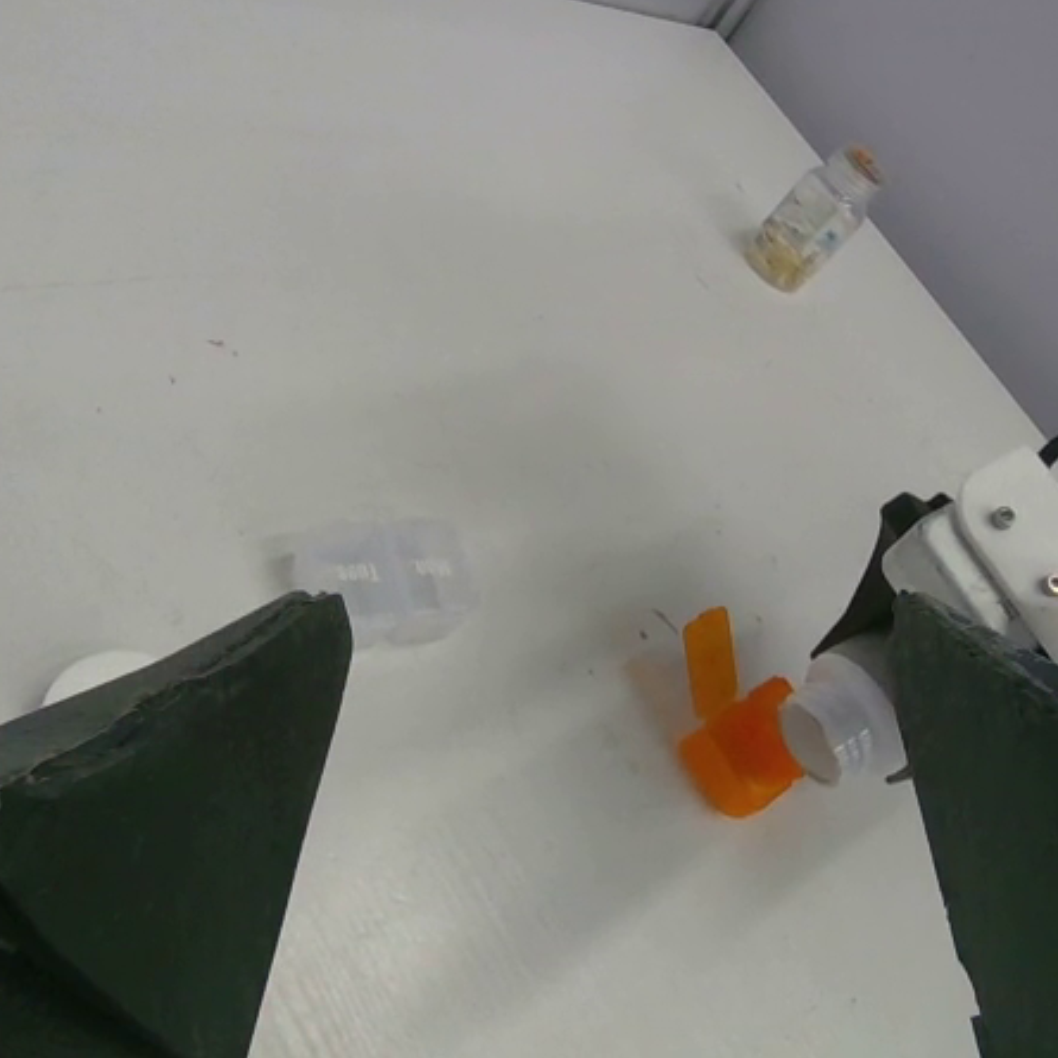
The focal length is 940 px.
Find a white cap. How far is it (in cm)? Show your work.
Pixel: (840, 728)
Edges: (810, 667), (862, 771)
Apparent size = √((862 - 810)² + (771 - 667)²) = 116 px
Real size ≈ 4.2 cm
Distance from the camera = focal length · real size / apparent size = 940 · 4.2 / 116 = 34.0 cm
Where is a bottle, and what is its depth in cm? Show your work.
Pixel: (826, 205)
Edges: (759, 274), (873, 160)
Apparent size = √((873 - 759)² + (274 - 160)²) = 161 px
Real size ≈ 10.1 cm
Distance from the camera = focal length · real size / apparent size = 940 · 10.1 / 161 = 59.0 cm
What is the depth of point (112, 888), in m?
0.084
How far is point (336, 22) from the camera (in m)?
0.529
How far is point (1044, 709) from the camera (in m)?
0.094
